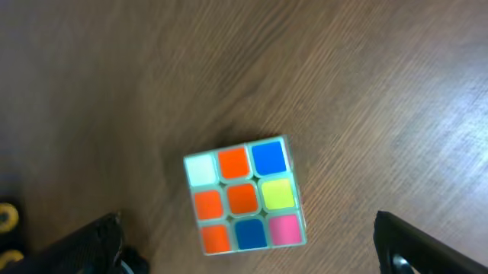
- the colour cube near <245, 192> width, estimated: 56 mm
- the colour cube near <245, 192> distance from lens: 128 mm
